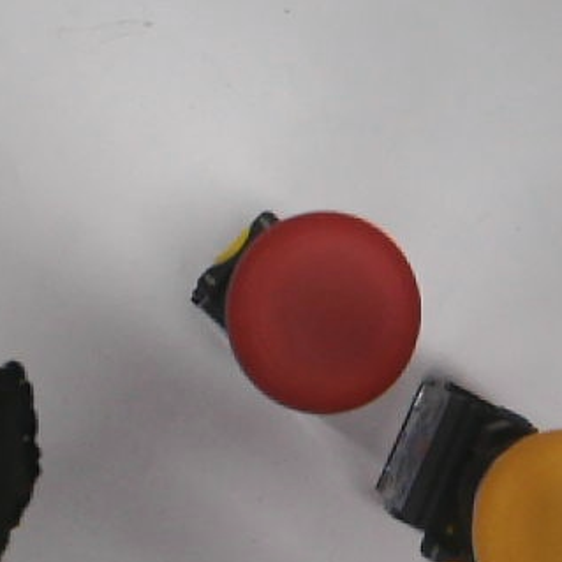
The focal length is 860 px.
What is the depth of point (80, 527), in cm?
22.3
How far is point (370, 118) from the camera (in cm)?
24.9
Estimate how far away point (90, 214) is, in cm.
23.0
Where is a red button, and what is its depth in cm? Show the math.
Location: (323, 295)
Edges: (323, 214), (323, 413)
Apparent size = 413 - 214 = 199 px
Physical size ≈ 3.8 cm
Distance from the camera = focal length * physical size / apparent size = 860 * 3.8 / 199 = 16.4 cm
